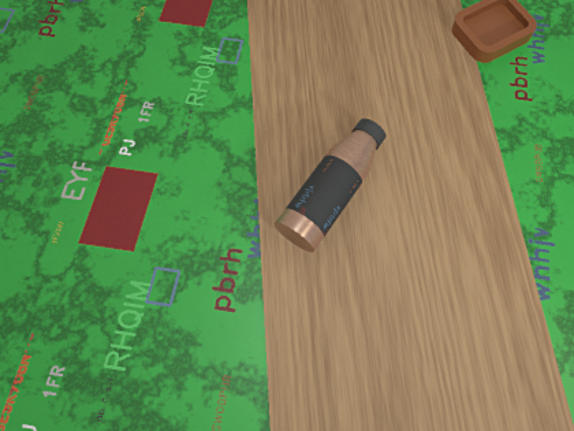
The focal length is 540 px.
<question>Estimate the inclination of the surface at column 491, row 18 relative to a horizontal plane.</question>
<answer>1°.</answer>
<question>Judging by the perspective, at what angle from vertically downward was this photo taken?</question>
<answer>21°.</answer>
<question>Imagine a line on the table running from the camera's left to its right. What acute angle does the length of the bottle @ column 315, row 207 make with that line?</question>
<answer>55°.</answer>
